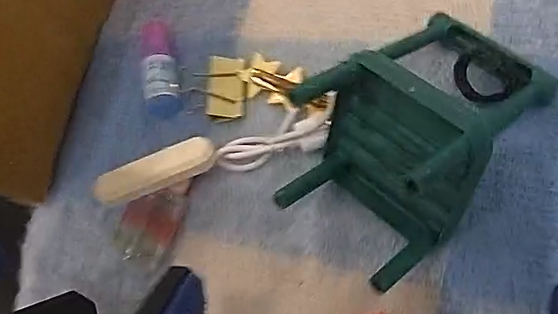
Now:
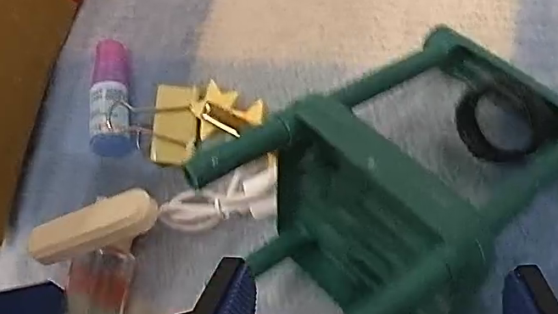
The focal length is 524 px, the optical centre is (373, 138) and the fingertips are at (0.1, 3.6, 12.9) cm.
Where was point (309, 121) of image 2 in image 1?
[367, 65]
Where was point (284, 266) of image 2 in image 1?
[324, 188]
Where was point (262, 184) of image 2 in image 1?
[310, 124]
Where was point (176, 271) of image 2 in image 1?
[227, 205]
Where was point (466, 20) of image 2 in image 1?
[457, 9]
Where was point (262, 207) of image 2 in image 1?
[311, 141]
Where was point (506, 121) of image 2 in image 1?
[487, 78]
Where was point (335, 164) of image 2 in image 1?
[376, 101]
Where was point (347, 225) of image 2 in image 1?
[379, 148]
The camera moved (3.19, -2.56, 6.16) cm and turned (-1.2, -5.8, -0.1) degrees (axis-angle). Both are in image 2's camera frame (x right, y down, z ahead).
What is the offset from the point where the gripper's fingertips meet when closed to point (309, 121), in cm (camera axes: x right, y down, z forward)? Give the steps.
Same point in image 1: (367, 65)
Lens distortion: small
With the camera's turn undone = (367, 65) rotated by (1.2, 5.8, 0.1) degrees = (420, 53)
Disparity in x = 420 - 309 = 111 px
Pixels from centre = 420 - 373 = 47 px
Depth = (focal length * move right - pixels from centre * move ahead) / disparity = (524 * 3.19 - 47 * 6.16) / 111 = (1671.56 - 289.52) / 111 = 1382.04 / 111 = 12.5 cm
Right of the camera = (x - centre x) * depth / focal length = (309 - 373) * 12.5 / 524 = -1.5 cm
Down from the camera = (y - centre y) * depth / focal length = (121 - 138) * 12.5 / 524 = -0.4 cm
From the fingertips = (right, down, depth) - fingertips = (-1.5, -0.4, 12.5) - (0.1, 3.6, 12.9) = (-1.6, -4.0, -0.4) cm
Is that point where the fingertips would close? no
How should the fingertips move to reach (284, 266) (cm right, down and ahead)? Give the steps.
Same point in image 1: (324, 188)
Lens distortion: small
With the camera's turn undone = (324, 188) rotated by (1.2, 5.8, 0.1) degrees = (377, 177)
Disparity in x = 377 - 284 = 93 px
Pixels from centre = 377 - 373 = 4 px
Depth = (focal length * move right - pixels from centre * move ahead) / disparity = (524 * 3.19 - 4 * 6.16) / 93 = (1671.56 - 24.64) / 93 = 1646.92 / 93 = 17.7 cm
Right of the camera ≈ -3.1 cm
Down from the camera ≈ 4.5 cm
From the fingertips = (right, down, depth) - fingertips = (-3.1, 4.5, 17.7) - (0.1, 3.6, 12.9) = (-3.2, 0.9, 4.8) cm
Is that point where the fingertips would close? no
